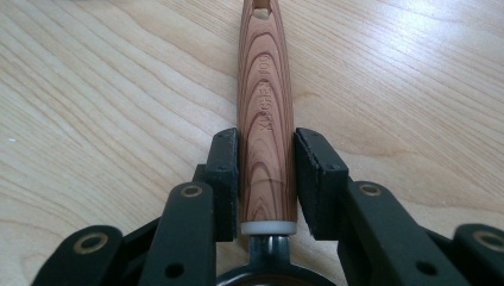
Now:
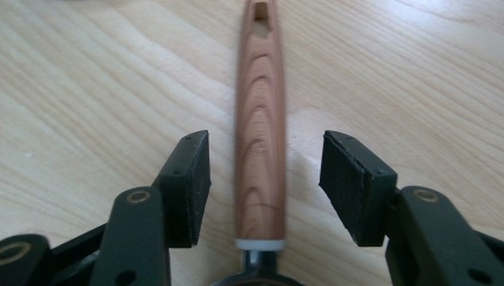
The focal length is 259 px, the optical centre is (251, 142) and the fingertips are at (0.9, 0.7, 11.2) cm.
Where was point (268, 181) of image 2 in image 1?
[275, 155]
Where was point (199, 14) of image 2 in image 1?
[200, 13]
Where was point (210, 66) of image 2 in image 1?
[210, 57]
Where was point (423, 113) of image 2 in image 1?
[426, 102]
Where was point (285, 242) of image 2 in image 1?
[295, 225]
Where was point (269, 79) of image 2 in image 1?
[272, 55]
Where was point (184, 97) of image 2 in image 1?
[183, 84]
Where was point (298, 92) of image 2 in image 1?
[299, 80]
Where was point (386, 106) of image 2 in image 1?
[388, 95]
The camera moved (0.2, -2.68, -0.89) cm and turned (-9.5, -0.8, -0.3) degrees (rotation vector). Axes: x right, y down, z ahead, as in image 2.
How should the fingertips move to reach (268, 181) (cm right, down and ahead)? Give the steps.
Match in image 1: (275, 155)
Lens distortion: small
Corrected for the turn = (275, 155) rotated by (9.5, 0.8, 0.3) degrees = (279, 112)
Shift in y = 112 - 181 = -69 px
Pixels from centre = 112 - 142 = -30 px
Depth = (focal length * move down - pixels from centre * move ahead) / shift = (259 * (-2.68) - (-30) * (-0.89)) / (-69) = (-694.12 - 26.7) / (-69) = -720.82 / (-69) = 10.4 cm
Right of the camera = (x - centre x) * depth / focal length = (268 - 251) * 10.4 / 259 = 0.7 cm
Down from the camera = (y - centre y) * depth / focal length = (181 - 142) * 10.4 / 259 = 1.6 cm
From the fingertips = (right, down, depth) - fingertips = (0.7, 1.6, 10.4) - (0.9, 0.7, 11.2) = (-0.2, 0.9, -0.8) cm
Between the fingers? yes
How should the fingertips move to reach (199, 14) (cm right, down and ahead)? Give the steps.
Match in image 1: (200, 13)
Lens distortion: small
Corrected for the turn = (200, 13) rotated by (9.5, 0.8, 0.3) degrees = (199, -46)
Shift in y = -46 - 14 = -60 px
Pixels from centre = -46 - 142 = -188 px
Depth = (focal length * move down - pixels from centre * move ahead) / shift = (259 * (-2.68) - (-188) * (-0.89)) / (-60) = (-694.12 - 167.32) / (-60) = -861.44 / (-60) = 14.4 cm
Right of the camera = (x - centre x) * depth / focal length = (199 - 251) * 14.4 / 259 = -2.9 cm
Down from the camera = (y - centre y) * depth / focal length = (14 - 142) * 14.4 / 259 = -7.1 cm
From the fingertips = (right, down, depth) - fingertips = (-2.9, -7.1, 14.4) - (0.9, 0.7, 11.2) = (-3.8, -7.8, 3.2) cm
Between the fingers? no
